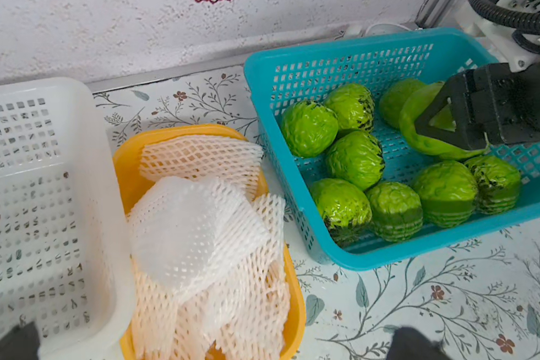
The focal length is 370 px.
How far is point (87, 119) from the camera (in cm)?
37.7
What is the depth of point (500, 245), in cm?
46.0
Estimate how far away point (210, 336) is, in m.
0.308
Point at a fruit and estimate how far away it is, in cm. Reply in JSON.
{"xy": [352, 159], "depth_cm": 43.8}
